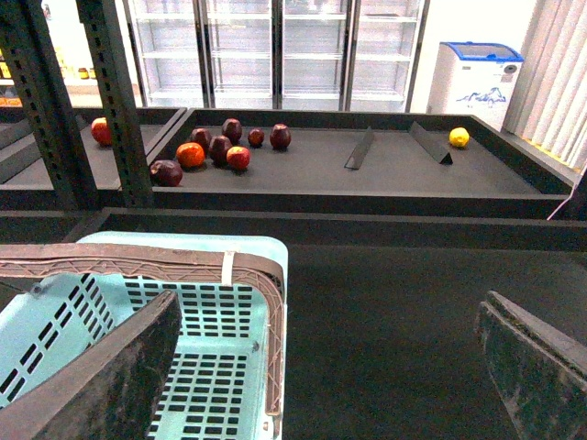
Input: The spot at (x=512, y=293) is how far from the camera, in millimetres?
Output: 701 mm.
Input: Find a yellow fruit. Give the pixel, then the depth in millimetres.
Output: (x=459, y=137), 1347 mm
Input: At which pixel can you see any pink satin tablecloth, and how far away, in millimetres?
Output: No pink satin tablecloth visible.
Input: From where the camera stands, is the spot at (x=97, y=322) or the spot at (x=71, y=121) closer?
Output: The spot at (x=97, y=322).
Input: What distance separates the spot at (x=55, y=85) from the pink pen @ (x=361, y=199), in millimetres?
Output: Not in view.
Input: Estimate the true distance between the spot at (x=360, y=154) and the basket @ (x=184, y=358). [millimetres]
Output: 938 mm.
